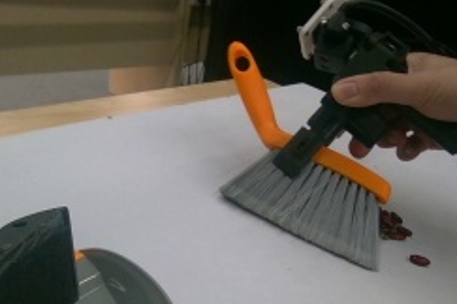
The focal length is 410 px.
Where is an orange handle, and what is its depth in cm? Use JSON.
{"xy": [243, 66], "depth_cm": 37.1}
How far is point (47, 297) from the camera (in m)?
0.077
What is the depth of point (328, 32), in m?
0.332
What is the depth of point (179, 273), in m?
0.275
